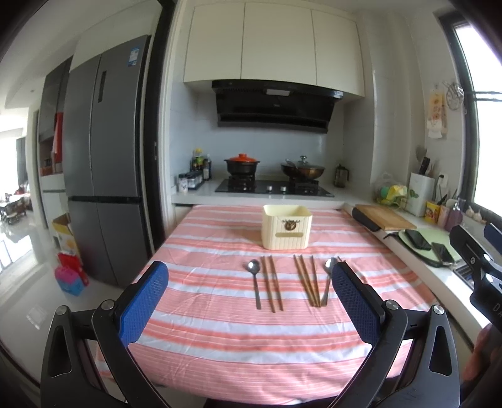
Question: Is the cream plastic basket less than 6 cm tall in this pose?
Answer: nope

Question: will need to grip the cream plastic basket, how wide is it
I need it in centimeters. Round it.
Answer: ~17 cm

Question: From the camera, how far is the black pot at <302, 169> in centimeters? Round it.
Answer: ~120 cm

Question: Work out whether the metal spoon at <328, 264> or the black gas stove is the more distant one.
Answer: the black gas stove

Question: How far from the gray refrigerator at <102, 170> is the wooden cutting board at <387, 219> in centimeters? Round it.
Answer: ~165 cm

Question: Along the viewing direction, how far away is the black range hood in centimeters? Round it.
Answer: ~127 cm

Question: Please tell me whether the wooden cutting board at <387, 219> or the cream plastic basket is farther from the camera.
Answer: the wooden cutting board

